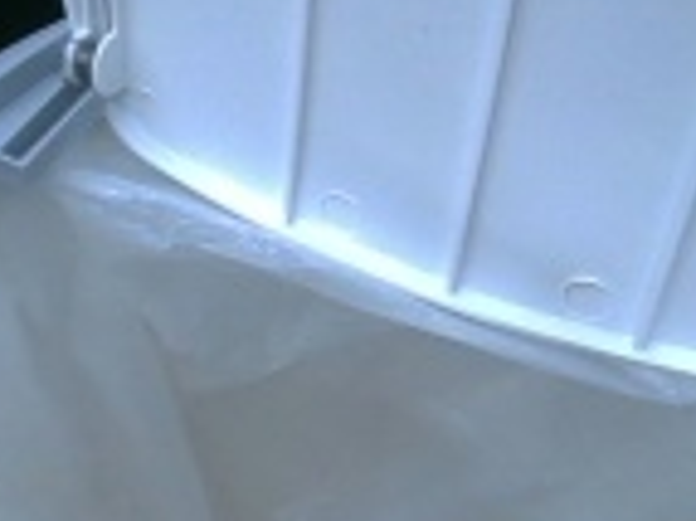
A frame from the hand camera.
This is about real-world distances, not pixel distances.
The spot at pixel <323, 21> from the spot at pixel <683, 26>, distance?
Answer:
That's roughly 2.3 inches.
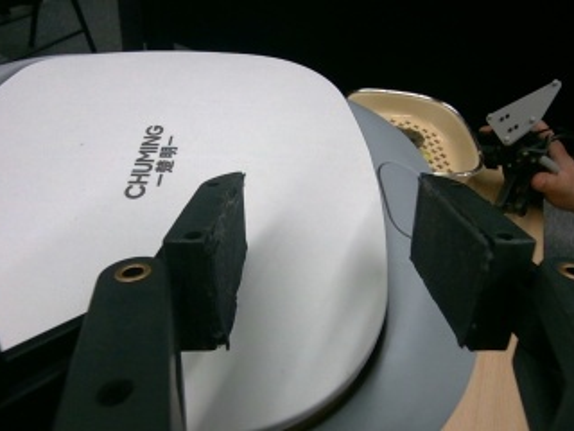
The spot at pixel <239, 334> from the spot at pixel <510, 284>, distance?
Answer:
That's roughly 2.8 inches.
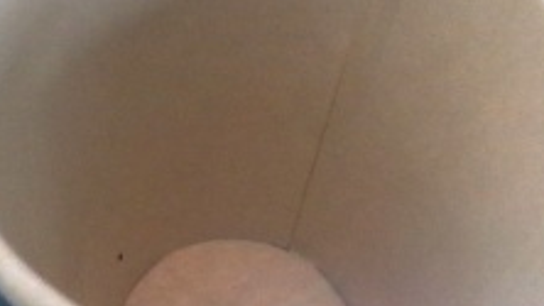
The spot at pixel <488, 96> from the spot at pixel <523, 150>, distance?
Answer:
That's roughly 0.4 inches.
